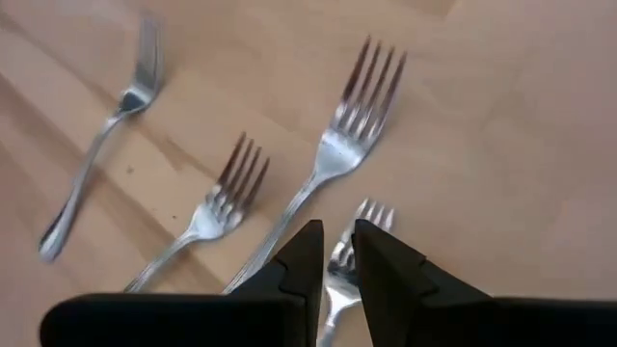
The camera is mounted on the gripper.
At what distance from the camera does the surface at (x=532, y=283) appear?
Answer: Looking through the camera, the surface at (x=532, y=283) is about 0.136 m away.
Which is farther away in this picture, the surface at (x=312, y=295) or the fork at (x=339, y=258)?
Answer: Of the two, the surface at (x=312, y=295) and the fork at (x=339, y=258), the farther is the fork at (x=339, y=258).
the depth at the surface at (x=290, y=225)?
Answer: The distance from the camera to the surface at (x=290, y=225) is 0.176 m.
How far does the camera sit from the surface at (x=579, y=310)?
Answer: The range from the camera to the surface at (x=579, y=310) is 0.034 m.
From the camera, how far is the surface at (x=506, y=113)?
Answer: The distance between the lens and the surface at (x=506, y=113) is 0.150 m.
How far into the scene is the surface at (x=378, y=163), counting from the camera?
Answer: From where the picture was taken, the surface at (x=378, y=163) is about 0.166 m away.
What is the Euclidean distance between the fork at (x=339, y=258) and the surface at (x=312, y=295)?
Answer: The straight-line distance between the fork at (x=339, y=258) and the surface at (x=312, y=295) is 0.102 m.
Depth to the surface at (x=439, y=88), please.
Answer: The distance from the camera to the surface at (x=439, y=88) is 0.162 m.
